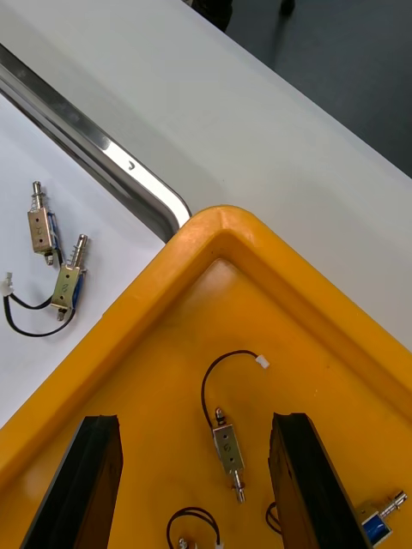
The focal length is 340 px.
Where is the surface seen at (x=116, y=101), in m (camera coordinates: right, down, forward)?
(-0.065, -0.131, 0.266)

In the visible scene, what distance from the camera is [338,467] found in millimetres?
231

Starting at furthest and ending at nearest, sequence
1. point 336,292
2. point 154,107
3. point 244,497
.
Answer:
point 154,107, point 244,497, point 336,292

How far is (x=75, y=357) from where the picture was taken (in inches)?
6.89

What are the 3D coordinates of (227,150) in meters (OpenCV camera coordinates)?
(0.022, -0.089, 0.259)

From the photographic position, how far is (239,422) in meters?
0.236

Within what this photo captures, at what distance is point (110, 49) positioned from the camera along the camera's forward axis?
0.271m

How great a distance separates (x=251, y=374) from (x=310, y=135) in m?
0.185

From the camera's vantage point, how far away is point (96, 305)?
24.8 centimetres

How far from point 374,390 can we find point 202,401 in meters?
0.120

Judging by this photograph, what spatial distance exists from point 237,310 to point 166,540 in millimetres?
166

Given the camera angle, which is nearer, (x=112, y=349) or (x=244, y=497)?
(x=112, y=349)

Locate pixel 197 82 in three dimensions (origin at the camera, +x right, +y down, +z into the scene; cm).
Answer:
(0.0, -14.5, 26.5)

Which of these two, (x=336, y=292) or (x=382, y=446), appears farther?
(x=382, y=446)

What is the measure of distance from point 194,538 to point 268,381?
11.8cm

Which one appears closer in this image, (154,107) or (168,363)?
(168,363)

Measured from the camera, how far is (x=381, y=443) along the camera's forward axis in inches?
9.09

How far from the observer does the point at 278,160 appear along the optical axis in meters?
0.257

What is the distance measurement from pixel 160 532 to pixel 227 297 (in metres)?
0.169

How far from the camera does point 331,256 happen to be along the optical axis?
0.248m

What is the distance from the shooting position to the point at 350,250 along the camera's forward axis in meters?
0.248

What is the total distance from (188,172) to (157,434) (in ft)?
0.632

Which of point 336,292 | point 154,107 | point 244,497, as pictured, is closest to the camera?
point 336,292
